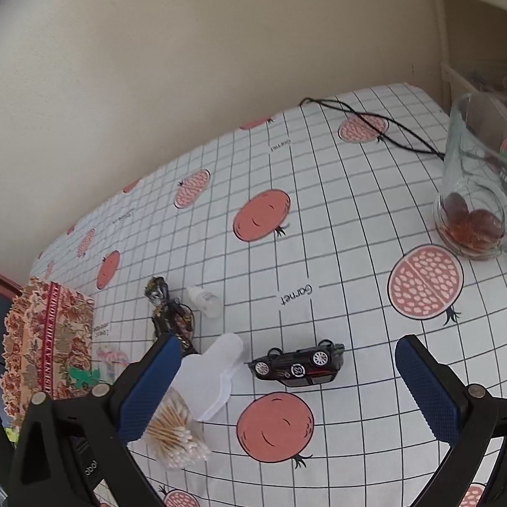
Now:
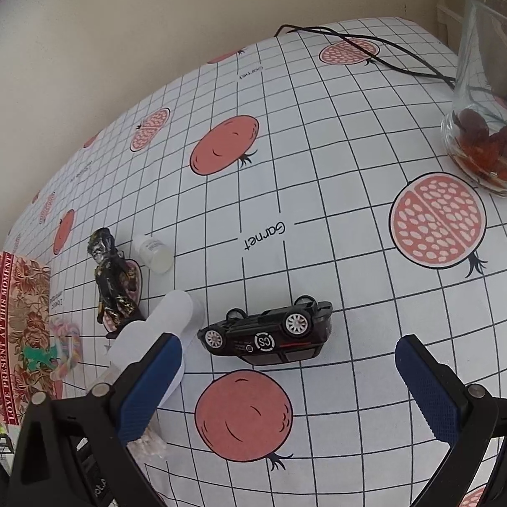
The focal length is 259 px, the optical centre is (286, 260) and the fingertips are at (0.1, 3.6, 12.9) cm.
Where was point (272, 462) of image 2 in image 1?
[296, 461]
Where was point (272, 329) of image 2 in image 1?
[303, 362]
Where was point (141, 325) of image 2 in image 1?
[198, 358]
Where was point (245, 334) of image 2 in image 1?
[285, 364]
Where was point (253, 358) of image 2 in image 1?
[289, 382]
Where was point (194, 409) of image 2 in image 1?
[236, 422]
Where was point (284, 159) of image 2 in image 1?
[311, 234]
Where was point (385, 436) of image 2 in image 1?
[382, 440]
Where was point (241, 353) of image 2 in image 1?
[281, 378]
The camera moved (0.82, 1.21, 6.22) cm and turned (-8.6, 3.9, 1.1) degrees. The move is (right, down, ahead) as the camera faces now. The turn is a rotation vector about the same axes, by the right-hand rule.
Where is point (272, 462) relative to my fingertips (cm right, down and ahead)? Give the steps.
In image 1: (296, 461)
Lens distortion: too large to triangulate
Depth by eye ≈ 12.4 cm
Right of the camera ≈ -0.8 cm
Down from the camera ≈ 12.5 cm
Offset = (right, down, depth) − fingertips = (-0.8, 12.5, 12.4) − (0.1, 3.6, 12.9) = (-0.9, 8.9, -0.5) cm
If I closed now, would that point be between the fingertips? no
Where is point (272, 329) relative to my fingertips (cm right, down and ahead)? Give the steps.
In image 1: (303, 362)
Lens distortion: too large to triangulate
Depth by eye ≈ 11.0 cm
Right of the camera = (x − centre x) × depth ÷ focal length = (272 − 286) × 11.0 ÷ 259 = -0.6 cm
Down from the camera = (y − centre y) × depth ÷ focal length = (329 − 260) × 11.0 ÷ 259 = 2.9 cm
Offset = (right, down, depth) − fingertips = (-0.6, 2.9, 11.0) − (0.1, 3.6, 12.9) = (-0.7, -0.7, -1.9) cm
If I closed now, would that point be between the fingertips? maybe
